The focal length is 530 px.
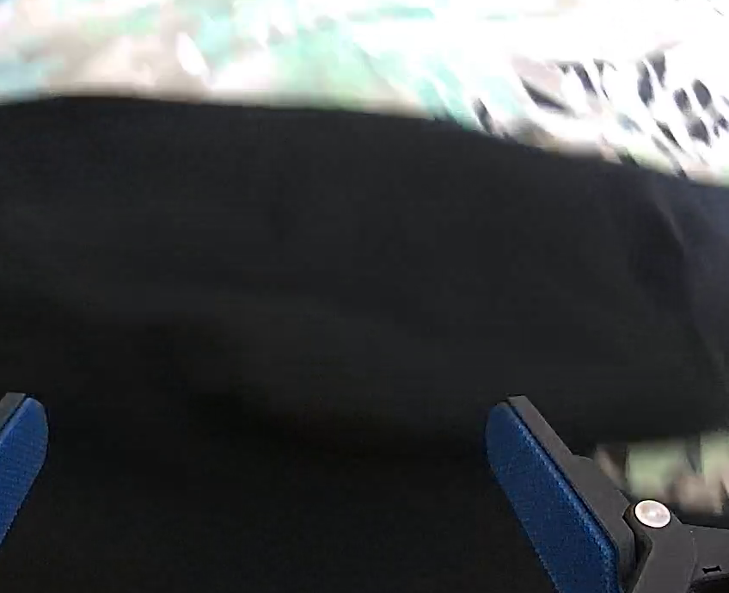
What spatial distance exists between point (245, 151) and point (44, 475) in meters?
0.176

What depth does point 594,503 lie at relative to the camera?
0.256 feet

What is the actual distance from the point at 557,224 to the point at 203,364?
0.202m

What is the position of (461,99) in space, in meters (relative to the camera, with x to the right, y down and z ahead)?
(0.068, -0.128, 0.334)

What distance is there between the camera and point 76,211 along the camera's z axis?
21.1 cm

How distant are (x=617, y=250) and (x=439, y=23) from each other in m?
0.226

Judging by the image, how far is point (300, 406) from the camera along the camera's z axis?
0.173 metres

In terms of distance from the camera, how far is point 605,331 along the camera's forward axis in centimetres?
22.9

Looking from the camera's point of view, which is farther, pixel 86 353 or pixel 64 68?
pixel 64 68

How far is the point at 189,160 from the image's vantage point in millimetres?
245

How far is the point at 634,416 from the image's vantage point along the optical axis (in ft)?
0.657

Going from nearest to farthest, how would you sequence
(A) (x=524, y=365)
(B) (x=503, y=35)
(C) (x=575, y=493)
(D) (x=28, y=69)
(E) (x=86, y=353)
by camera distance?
(C) (x=575, y=493) → (E) (x=86, y=353) → (A) (x=524, y=365) → (D) (x=28, y=69) → (B) (x=503, y=35)

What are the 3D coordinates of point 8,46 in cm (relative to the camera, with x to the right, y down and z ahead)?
(-25.4, -18.2, 29.0)

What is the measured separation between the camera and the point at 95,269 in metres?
0.183

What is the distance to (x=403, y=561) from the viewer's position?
0.534ft

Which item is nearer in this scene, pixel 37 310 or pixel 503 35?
pixel 37 310

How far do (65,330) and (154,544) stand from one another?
80 mm

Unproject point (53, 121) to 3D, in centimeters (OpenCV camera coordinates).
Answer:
(-17.0, -9.6, 24.5)

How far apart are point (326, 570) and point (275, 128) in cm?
20.9

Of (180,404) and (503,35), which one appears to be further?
(503,35)

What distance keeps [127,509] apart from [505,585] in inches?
5.18

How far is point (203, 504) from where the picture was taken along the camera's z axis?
0.160 m

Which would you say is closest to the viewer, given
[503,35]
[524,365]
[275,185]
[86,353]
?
[86,353]
